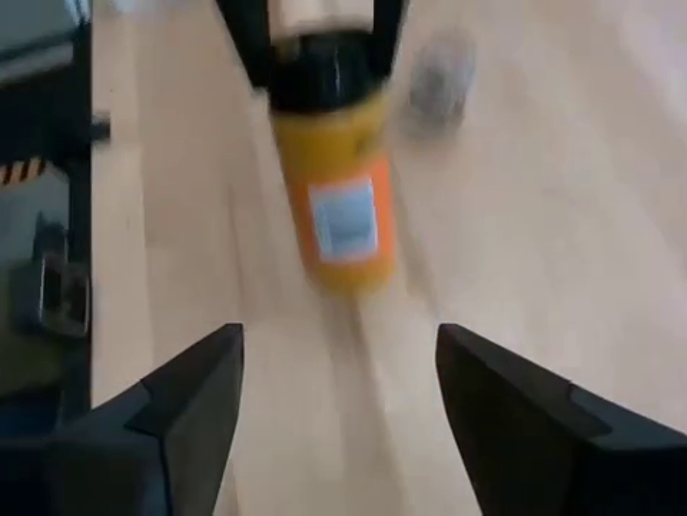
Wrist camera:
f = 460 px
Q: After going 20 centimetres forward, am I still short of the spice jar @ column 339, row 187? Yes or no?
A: no
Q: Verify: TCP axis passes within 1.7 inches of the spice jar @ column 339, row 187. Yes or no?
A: yes
